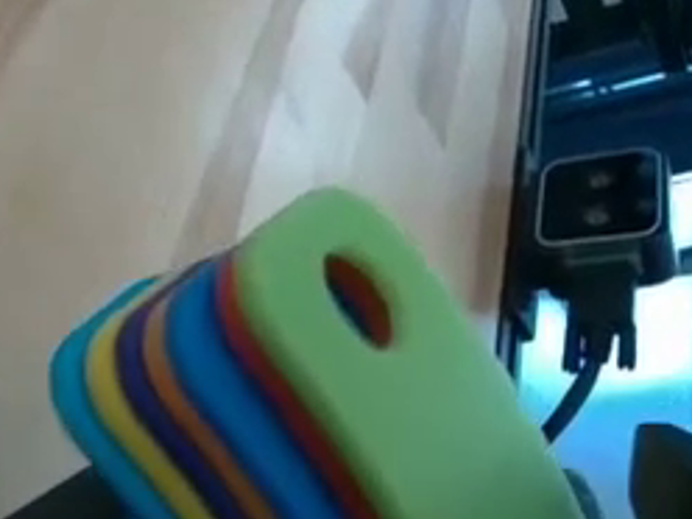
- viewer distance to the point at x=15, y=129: 5 in
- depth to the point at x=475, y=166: 13 in
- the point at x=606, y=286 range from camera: 13 in
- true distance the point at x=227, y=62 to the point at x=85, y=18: 2 in
